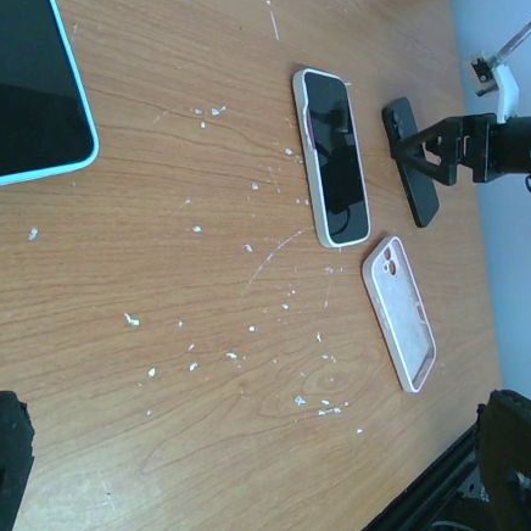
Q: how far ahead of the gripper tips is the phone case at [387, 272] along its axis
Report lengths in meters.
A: 0.354 m
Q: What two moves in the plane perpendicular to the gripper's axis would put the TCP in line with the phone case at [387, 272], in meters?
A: 0.136 m right and 0.152 m down
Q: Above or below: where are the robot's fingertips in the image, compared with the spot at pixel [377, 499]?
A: above
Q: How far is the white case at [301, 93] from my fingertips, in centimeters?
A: 33.7 cm
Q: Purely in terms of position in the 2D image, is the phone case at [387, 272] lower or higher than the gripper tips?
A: higher
